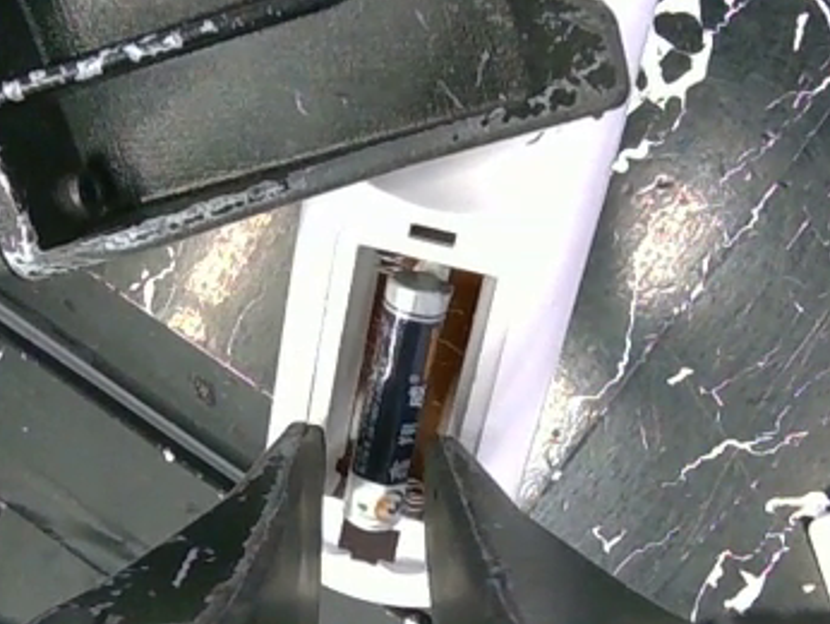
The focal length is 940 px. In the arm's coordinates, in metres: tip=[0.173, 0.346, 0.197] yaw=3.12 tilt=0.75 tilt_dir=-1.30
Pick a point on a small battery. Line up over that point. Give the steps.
Small battery: at (418, 298)
Where the gripper would land: (367, 459)
Gap right in the picture: about 0.008 m
Gap up in the picture: about 0.026 m
Picture right, in the arm's axes = (cos(yaw), sin(yaw)) = (cos(3.12), sin(3.12)) = (-1.000, 0.022)
Picture up, in the arm's axes = (-sin(yaw), cos(yaw)) = (-0.022, -1.000)
Move = gap right * picture right + gap up * picture up = 0.008 * (-1.000, 0.022) + 0.026 * (-0.022, -1.000) = (-0.009, -0.026) m
Target = tip + move = (0.173, 0.346) + (-0.009, -0.026) = (0.164, 0.320) m
Length of the move = sqrt((-0.009)^2 + (-0.026)^2) = 0.028 m
Lined up already (within 0.02 m)? 0.028 >= 0.02, so no
